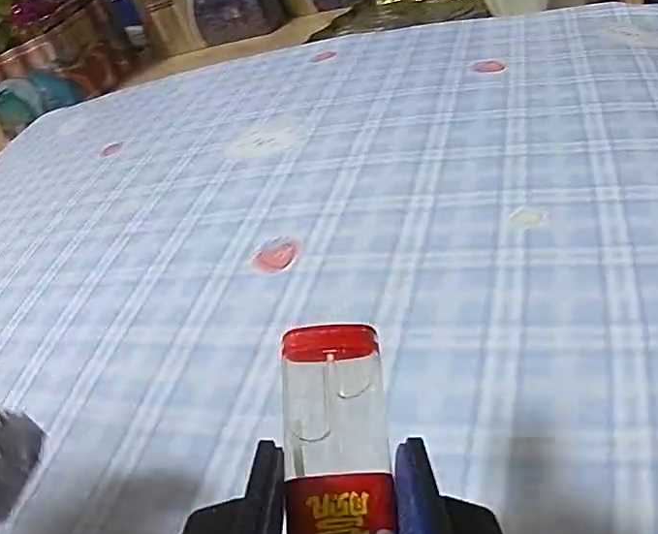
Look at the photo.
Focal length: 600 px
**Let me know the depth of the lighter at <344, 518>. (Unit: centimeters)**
10.7

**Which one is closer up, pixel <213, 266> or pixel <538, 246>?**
pixel <538, 246>

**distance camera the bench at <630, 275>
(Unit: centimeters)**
24.2

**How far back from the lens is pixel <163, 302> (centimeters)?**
32.5

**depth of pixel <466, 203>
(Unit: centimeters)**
31.6

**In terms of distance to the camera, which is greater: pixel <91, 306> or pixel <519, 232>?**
pixel <91, 306>

